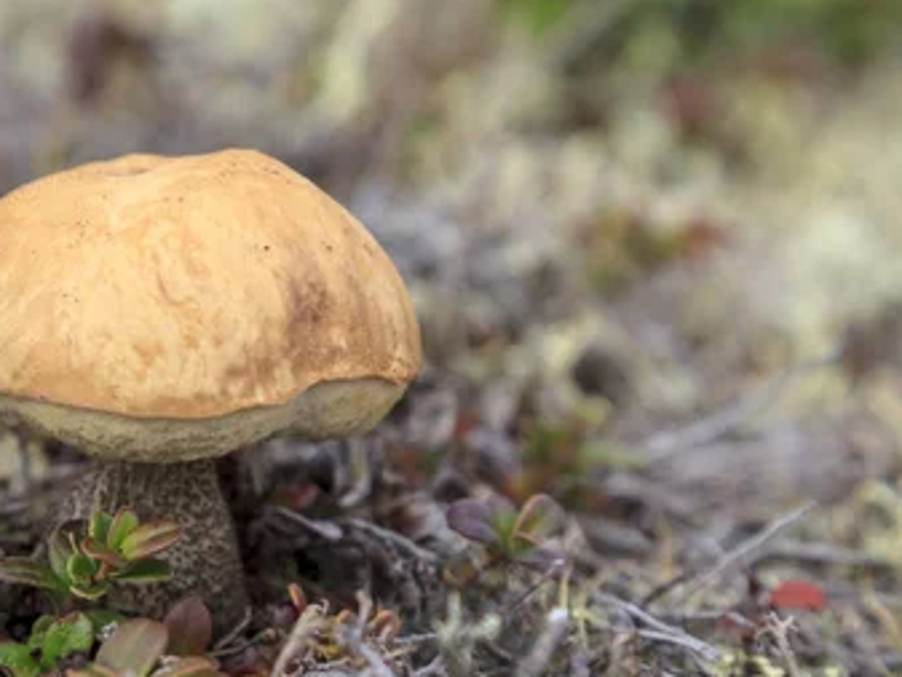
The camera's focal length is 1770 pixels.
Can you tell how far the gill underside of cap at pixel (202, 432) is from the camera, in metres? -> 0.257 m.
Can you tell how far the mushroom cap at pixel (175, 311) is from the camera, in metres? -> 0.250 m.
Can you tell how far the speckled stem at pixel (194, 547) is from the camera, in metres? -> 0.294 m.
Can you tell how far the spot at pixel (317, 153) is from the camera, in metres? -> 0.473 m.
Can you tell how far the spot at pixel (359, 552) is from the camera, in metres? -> 0.312 m.
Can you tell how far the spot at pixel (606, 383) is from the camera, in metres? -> 0.433 m.
